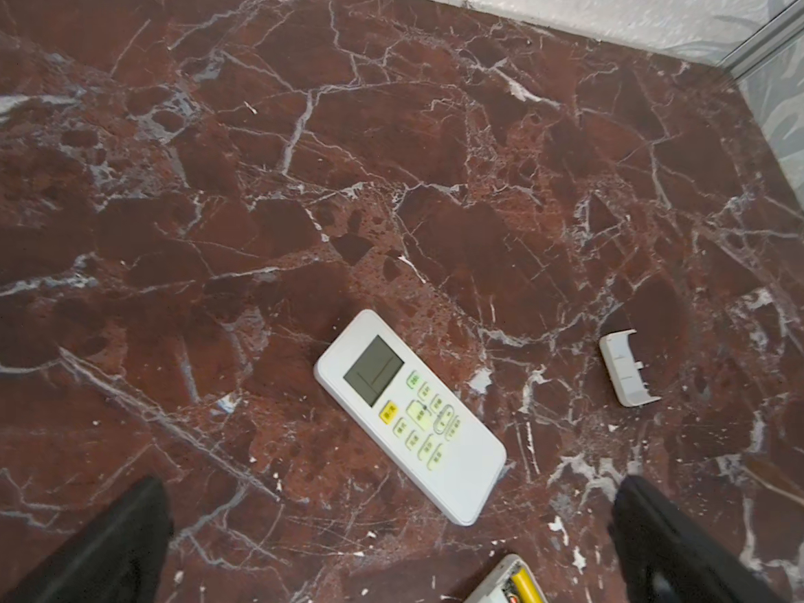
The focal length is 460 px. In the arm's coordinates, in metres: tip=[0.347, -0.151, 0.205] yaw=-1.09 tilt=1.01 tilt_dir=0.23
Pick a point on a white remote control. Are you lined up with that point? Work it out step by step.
White remote control: pixel (374, 374)
Going straight down, the gripper lands at: (260, 511)
Offset right in the image ≈ 0.059 m
Offset up in the image ≈ 0.071 m
Image right, in the arm's axes = (cos(yaw), sin(yaw)) = (cos(-1.09), sin(-1.09)) = (0.462, -0.887)
Image up, in the arm's axes = (-sin(yaw), cos(yaw)) = (0.887, 0.462)
Move = offset right × image right + offset up × image up = 0.059 × (0.462, -0.887) + 0.071 × (0.887, 0.462) = (0.090, -0.020) m
New position = tip + move = (0.347, -0.151) + (0.090, -0.020) = (0.437, -0.171) m
Distance to move = √(0.090² + (-0.020)²) = 0.092 m
Lined up (within 0.02 m)? 0.092 ≥ 0.02, so no
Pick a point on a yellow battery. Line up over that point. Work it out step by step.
Yellow battery: pixel (529, 595)
Going straight down, the gripper lands at: (260, 511)
Offset right in the image ≈ 0.160 m
Offset up in the image ≈ -0.043 m
Image right, in the arm's axes = (cos(yaw), sin(yaw)) = (cos(-1.09), sin(-1.09)) = (0.462, -0.887)
Image up, in the arm's axes = (-sin(yaw), cos(yaw)) = (0.887, 0.462)
Move = offset right × image right + offset up × image up = 0.160 × (0.462, -0.887) + (-0.043) × (0.887, 0.462) = (0.036, -0.162) m
New position = tip + move = (0.347, -0.151) + (0.036, -0.162) = (0.383, -0.313) m
Distance to move = √(0.036² + (-0.162)²) = 0.166 m
Already lined up (within 0.02 m)? 0.166 ≥ 0.02, so no
